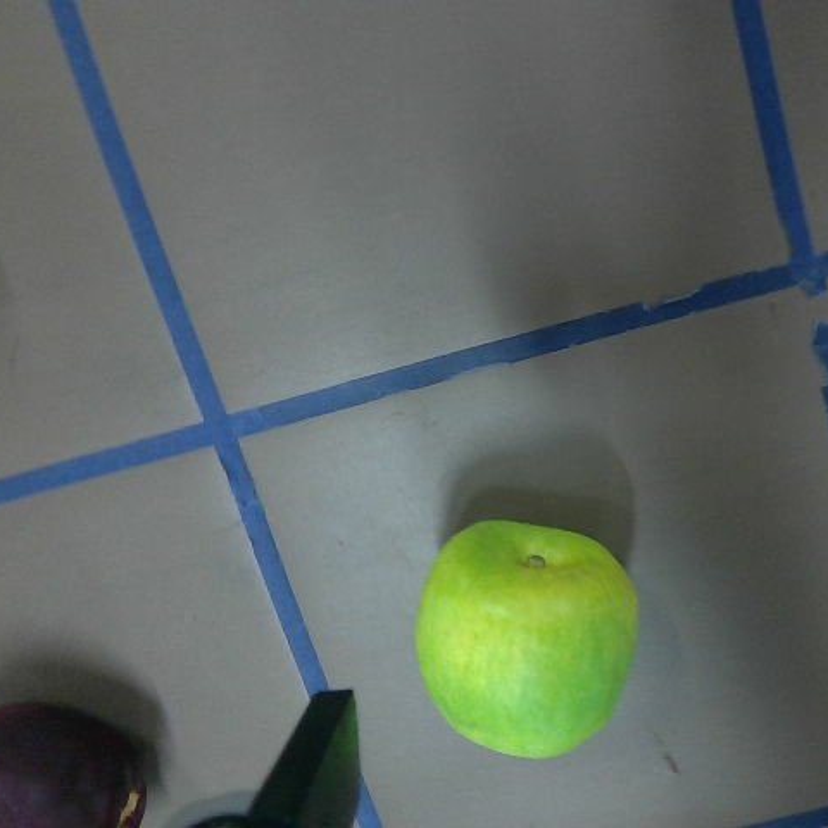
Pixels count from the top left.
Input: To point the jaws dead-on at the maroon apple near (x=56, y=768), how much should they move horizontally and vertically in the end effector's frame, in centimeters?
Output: Left 20.0cm; down 9.6cm.
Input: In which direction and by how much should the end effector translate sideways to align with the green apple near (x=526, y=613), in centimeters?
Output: Left 1.6cm.
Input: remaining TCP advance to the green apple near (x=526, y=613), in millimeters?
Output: 98mm.
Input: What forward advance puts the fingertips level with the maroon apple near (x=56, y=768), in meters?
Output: 0.138m.
